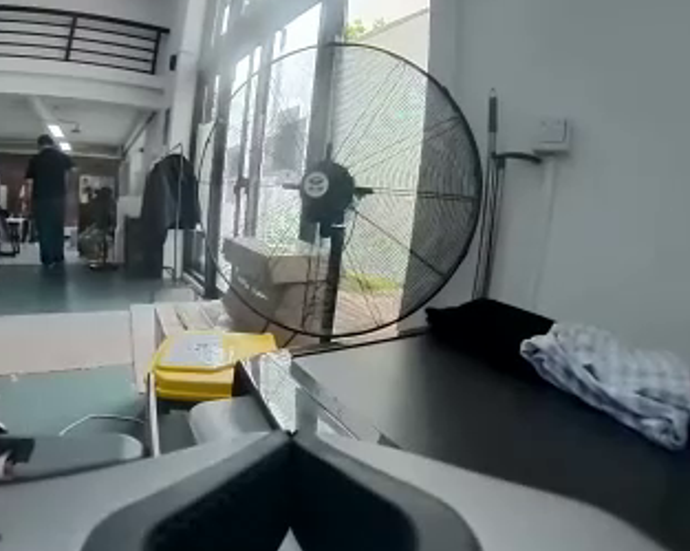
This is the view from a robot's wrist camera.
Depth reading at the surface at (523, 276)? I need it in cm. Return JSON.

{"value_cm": 79}

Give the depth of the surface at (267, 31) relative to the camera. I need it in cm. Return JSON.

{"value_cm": 237}

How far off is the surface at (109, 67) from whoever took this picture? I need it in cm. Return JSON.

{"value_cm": 391}

